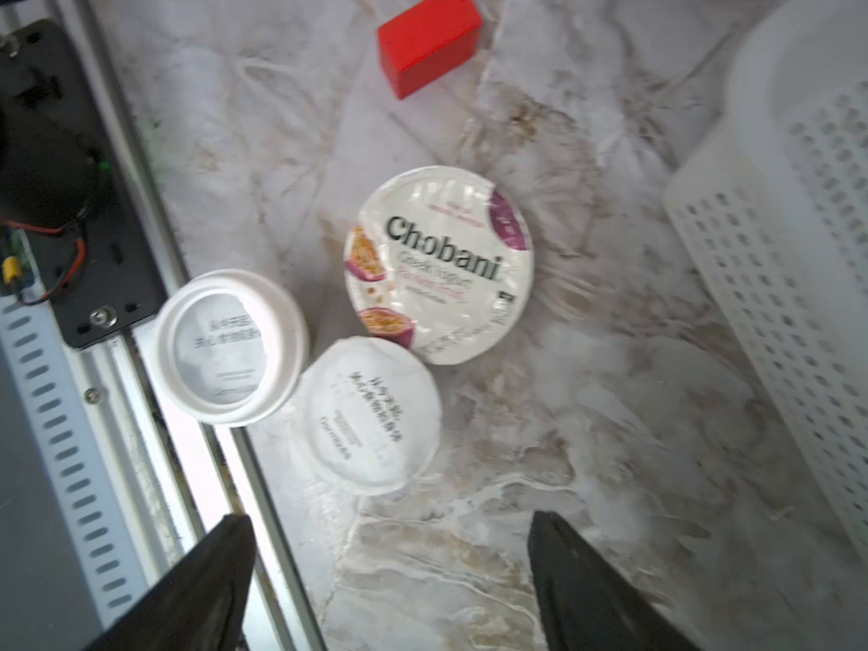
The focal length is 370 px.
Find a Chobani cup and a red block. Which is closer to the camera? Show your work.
Chobani cup: at (439, 265), depth ≈ 19.2 cm
Red block: at (428, 39), depth ≈ 21.7 cm
Comparison: 19.2 < 21.7
Closer to the camera: Chobani cup
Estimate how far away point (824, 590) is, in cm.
23.4
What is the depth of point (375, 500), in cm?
24.4
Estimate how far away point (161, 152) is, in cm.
25.2
